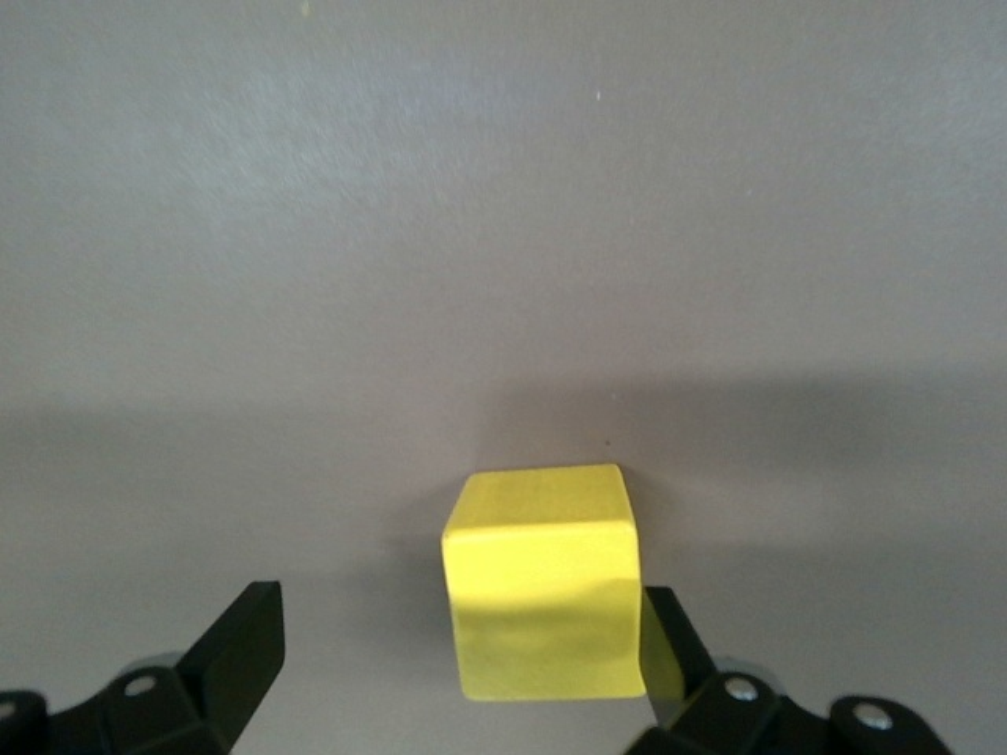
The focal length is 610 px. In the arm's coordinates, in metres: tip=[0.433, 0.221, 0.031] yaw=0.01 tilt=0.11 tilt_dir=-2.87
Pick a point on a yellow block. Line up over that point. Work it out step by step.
Yellow block: at (548, 606)
Where the gripper would land: (467, 601)
Error right in the picture ≈ 0.022 m
Error up in the picture ≈ 0.007 m
Picture right, in the arm's axes = (cos(yaw), sin(yaw)) = (cos(0.01), sin(0.01)) = (1.000, 0.010)
Picture up, in the arm's axes = (-sin(yaw), cos(yaw)) = (-0.010, 1.000)
Move = error right × picture right + error up × picture up = 0.022 × (1.000, 0.010) + 0.007 × (-0.010, 1.000) = (0.022, 0.007) m
Goal = tip + move = (0.433, 0.221) + (0.022, 0.007) = (0.455, 0.228) m
Length of the move = √(0.022² + 0.007²) = 0.023 m
Lined up to begin with (within 0.02 m)? 0.023 ≥ 0.02, so no
